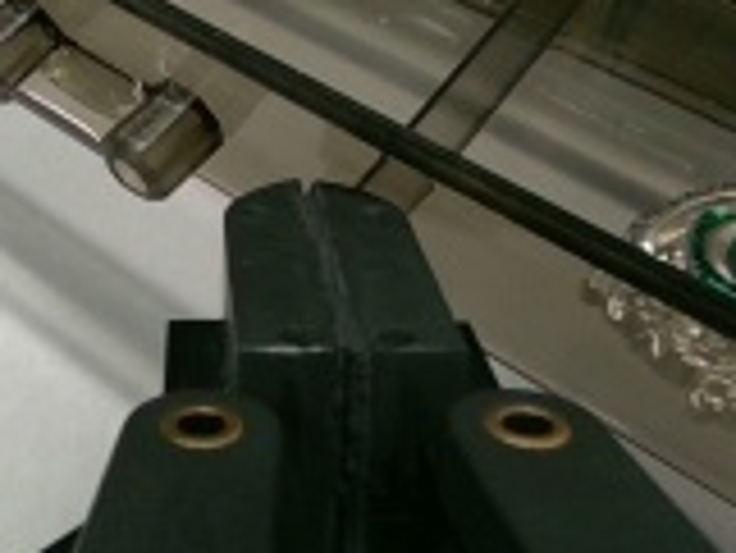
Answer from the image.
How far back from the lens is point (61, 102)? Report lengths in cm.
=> 10.1 cm, roughly.
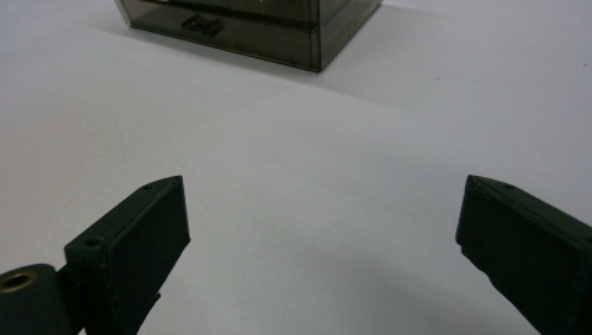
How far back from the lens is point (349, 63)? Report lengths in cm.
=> 23.7 cm, roughly.
